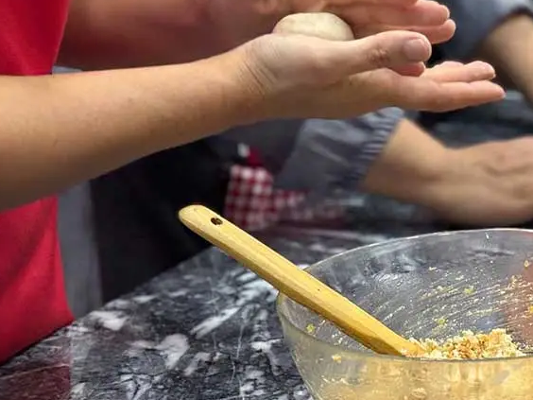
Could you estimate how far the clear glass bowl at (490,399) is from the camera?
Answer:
1.13 m
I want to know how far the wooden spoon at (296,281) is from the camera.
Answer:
1.20 m
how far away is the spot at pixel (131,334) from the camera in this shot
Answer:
1.40 m
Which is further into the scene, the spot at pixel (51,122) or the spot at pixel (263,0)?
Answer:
the spot at pixel (263,0)
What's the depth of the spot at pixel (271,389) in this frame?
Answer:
1.30 m
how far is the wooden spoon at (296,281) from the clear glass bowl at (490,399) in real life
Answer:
0.15 m
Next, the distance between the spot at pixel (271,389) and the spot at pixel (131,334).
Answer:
0.15 m
